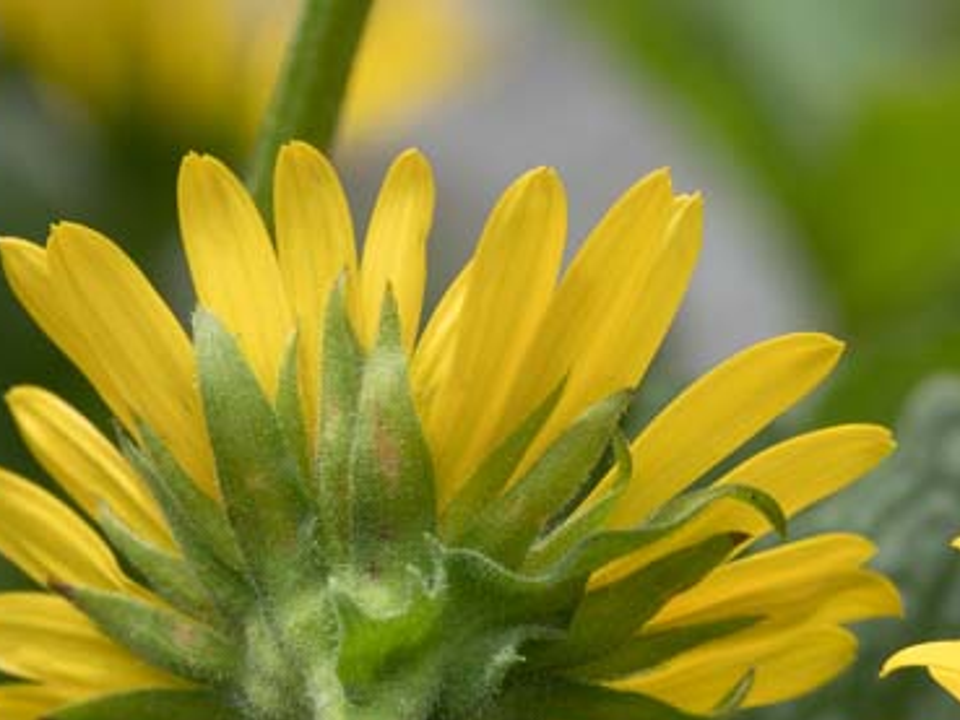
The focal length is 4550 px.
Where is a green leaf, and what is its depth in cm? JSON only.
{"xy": [251, 458], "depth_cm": 22.5}
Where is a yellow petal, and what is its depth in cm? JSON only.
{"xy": [498, 321], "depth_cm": 22.1}
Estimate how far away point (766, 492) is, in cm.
22.0
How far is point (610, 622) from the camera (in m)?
0.225
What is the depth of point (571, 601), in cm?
22.5
